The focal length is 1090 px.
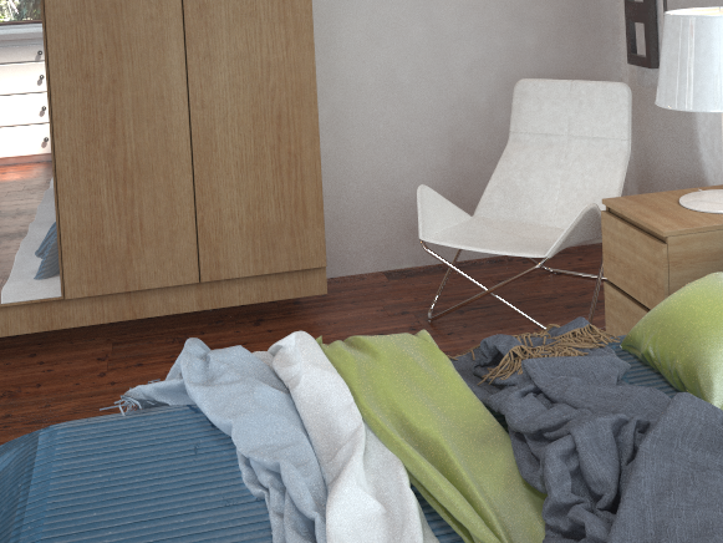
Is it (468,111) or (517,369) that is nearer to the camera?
(517,369)

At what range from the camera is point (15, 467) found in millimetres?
2558

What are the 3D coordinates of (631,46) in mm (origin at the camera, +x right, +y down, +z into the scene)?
(1122, -909, 4390)

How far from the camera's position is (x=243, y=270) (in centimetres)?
391

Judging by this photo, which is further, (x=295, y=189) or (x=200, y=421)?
(x=295, y=189)

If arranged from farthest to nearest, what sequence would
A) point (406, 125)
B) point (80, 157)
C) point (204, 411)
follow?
point (406, 125) → point (80, 157) → point (204, 411)

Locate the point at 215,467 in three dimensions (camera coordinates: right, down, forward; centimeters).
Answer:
(-29, 38, 241)

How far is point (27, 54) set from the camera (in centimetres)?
358

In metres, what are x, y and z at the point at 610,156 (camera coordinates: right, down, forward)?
(0.91, -0.41, 3.95)

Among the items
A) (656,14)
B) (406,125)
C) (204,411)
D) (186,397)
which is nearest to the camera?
(204,411)

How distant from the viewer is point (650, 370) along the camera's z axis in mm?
2693

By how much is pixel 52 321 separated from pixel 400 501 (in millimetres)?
2096

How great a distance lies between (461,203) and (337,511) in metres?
2.74

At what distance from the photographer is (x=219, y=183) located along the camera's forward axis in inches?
150

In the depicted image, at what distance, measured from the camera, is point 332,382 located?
2529mm

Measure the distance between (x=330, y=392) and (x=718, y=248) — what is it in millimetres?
1257

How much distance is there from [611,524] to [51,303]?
2.48 m

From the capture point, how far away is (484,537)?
1.92 metres

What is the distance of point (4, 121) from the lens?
3630 mm

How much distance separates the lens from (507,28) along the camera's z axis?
4.46 m

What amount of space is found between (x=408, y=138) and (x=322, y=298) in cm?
73

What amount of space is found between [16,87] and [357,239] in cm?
156

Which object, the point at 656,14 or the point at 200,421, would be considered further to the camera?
the point at 656,14
